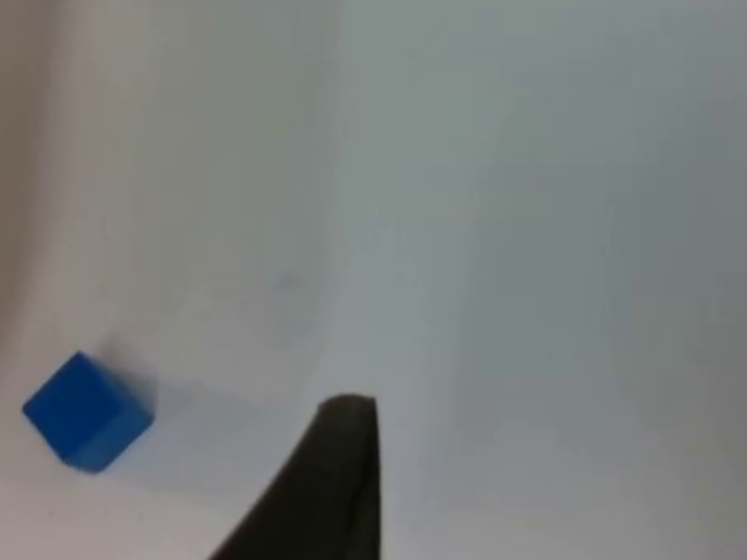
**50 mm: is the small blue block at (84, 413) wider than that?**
No.

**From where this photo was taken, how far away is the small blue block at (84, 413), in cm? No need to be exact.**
36

